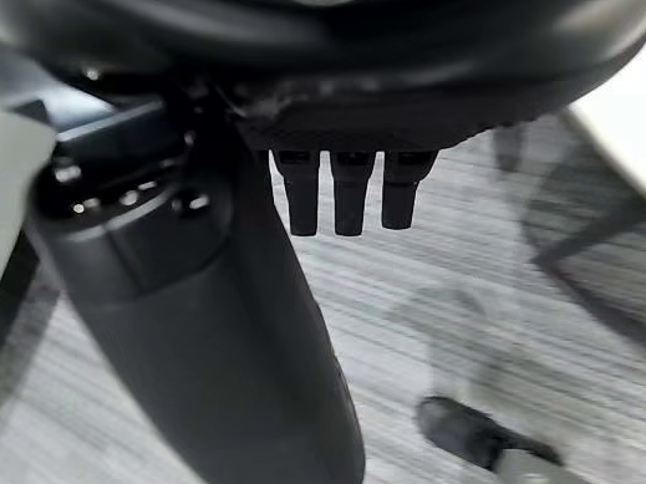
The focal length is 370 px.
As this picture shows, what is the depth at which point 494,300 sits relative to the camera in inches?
21.56

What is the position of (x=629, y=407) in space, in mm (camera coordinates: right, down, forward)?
(384, 208, 486)

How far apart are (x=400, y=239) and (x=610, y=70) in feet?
1.81

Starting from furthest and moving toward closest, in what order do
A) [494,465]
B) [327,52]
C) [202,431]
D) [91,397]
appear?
[91,397] → [494,465] → [202,431] → [327,52]

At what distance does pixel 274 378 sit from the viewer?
2.81 inches

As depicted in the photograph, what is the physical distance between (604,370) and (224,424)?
584mm

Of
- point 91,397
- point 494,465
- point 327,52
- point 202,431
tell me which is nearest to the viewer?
point 327,52

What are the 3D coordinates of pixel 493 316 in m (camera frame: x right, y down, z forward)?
(0.242, 0.106, 0.545)

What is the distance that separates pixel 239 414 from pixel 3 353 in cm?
105.9

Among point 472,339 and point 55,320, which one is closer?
point 472,339

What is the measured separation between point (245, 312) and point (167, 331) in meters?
0.01

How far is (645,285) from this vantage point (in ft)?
1.62

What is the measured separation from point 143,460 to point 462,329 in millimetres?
602

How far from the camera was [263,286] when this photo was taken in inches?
2.51

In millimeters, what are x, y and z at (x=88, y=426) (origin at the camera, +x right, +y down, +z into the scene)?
(-455, 358, 727)

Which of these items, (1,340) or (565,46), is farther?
(1,340)

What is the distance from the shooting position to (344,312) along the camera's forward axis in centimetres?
61.1

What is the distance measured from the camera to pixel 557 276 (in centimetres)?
52.3

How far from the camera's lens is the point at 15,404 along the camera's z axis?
0.80m

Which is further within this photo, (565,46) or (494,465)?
(494,465)

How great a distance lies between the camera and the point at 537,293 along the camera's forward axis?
530mm

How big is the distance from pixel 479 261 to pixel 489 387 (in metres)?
0.17

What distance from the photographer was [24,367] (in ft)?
2.64
